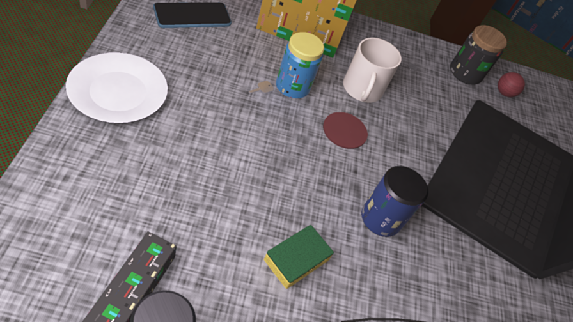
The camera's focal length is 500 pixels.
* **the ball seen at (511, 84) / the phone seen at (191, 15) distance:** 28 in
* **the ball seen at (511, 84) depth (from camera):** 44 in
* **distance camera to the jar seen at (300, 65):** 36 in
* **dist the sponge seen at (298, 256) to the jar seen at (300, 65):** 14 in
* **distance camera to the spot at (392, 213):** 31 in
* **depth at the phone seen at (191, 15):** 42 in
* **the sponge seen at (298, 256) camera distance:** 30 in
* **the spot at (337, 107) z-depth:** 40 in
